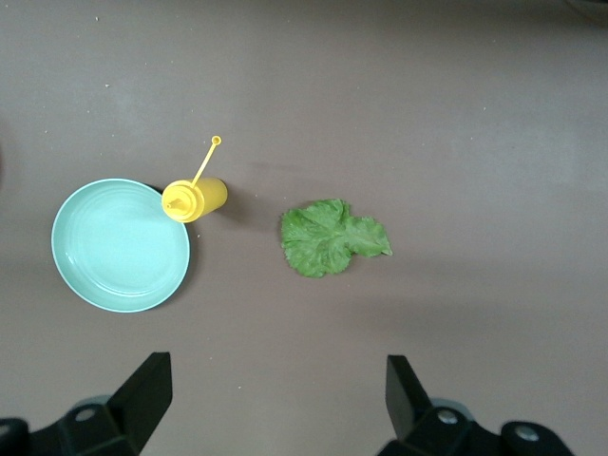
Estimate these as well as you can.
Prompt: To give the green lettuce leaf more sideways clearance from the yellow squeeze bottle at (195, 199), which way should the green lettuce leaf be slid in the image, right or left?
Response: right

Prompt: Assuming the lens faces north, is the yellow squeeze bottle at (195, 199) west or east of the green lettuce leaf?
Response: west

